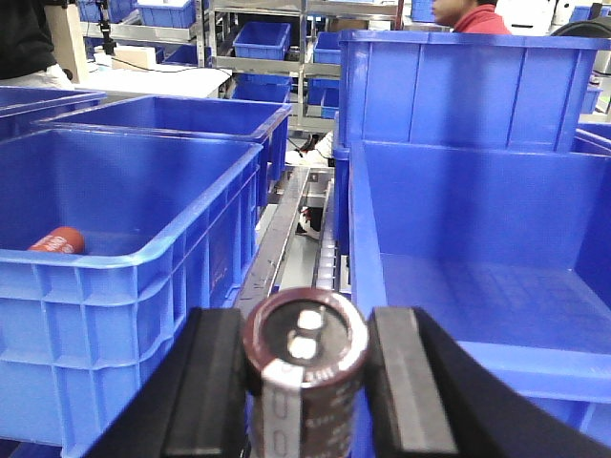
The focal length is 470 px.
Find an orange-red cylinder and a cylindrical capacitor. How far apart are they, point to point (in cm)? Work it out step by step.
Orange-red cylinder: pixel (57, 241), depth: about 61.2 cm
Cylindrical capacitor: pixel (304, 354), depth: about 9.5 cm
Gap in the image plane: about 31.6 cm
Depth gap = 61.2 - 9.5 = 51.7 cm
Total distance = sqrt(gap in the image plane^2 + depth gap^2) = sqrt(31.6^2 + 51.7^2) = 60.6 cm
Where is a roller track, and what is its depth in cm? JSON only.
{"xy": [327, 250], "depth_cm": 68.0}
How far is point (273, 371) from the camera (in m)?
0.092
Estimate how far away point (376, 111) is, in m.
0.672
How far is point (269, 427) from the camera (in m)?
0.095
